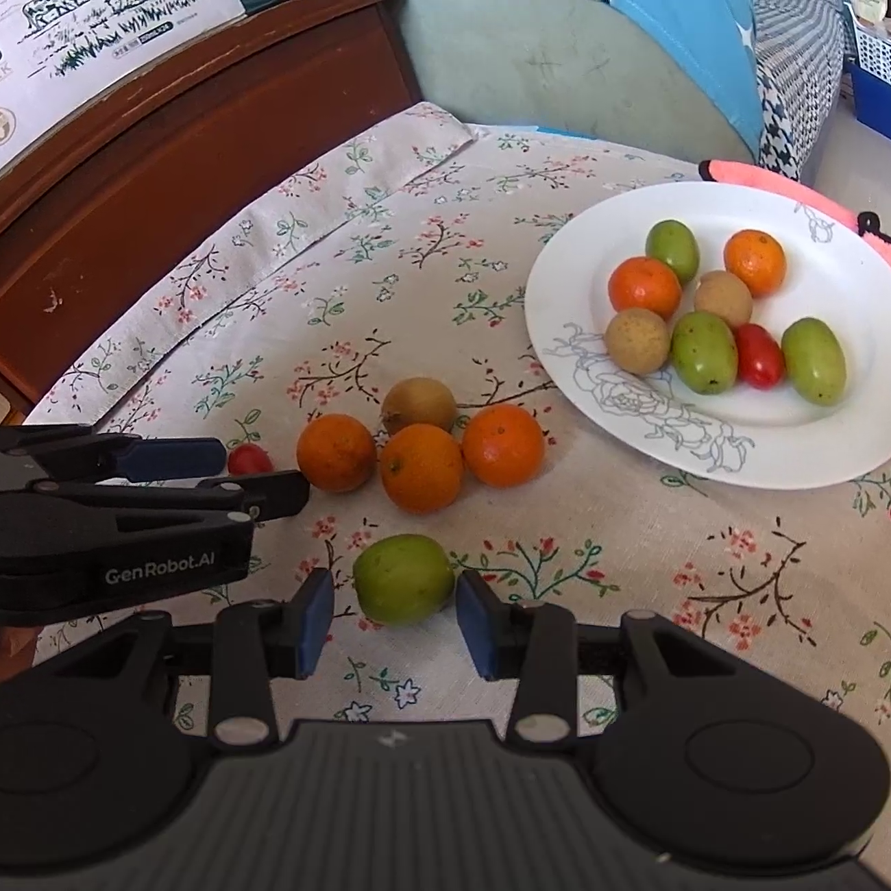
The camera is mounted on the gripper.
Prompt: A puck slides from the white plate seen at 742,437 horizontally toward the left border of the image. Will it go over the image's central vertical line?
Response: yes

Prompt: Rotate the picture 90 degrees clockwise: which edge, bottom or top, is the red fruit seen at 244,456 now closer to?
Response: top

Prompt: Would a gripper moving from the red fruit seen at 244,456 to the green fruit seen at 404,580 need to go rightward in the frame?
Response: yes

